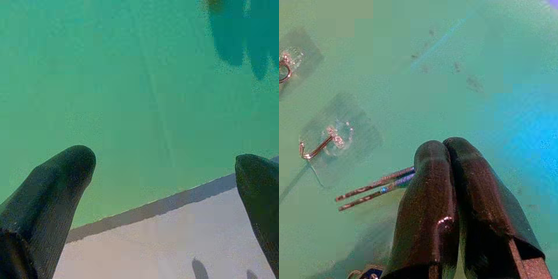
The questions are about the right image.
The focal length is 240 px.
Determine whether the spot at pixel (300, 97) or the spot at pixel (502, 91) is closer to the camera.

the spot at pixel (502, 91)

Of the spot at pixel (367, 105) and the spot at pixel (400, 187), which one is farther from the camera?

the spot at pixel (367, 105)

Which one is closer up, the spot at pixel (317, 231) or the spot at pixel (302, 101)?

the spot at pixel (317, 231)

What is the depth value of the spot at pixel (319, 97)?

18.1 cm

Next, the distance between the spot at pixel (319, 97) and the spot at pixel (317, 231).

9.5 cm

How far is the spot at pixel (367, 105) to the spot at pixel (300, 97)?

6.3 cm

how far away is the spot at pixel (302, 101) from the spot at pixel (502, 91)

14.9 cm

